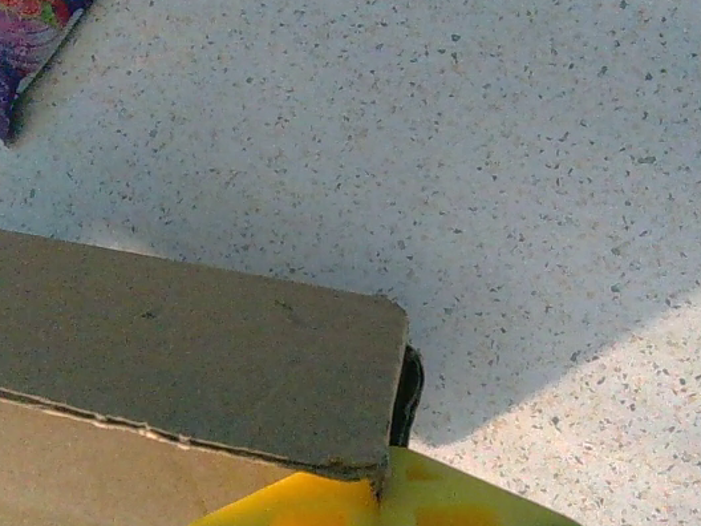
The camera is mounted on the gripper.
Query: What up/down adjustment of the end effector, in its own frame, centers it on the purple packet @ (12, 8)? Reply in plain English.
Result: Shift 0.082 m up.
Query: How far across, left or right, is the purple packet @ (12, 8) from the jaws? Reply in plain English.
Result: Approximately 0.194 m left.
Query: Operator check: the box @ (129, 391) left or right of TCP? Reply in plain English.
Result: Looks like left.
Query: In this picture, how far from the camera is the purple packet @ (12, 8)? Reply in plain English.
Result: Roughly 0.274 m from the viewpoint.
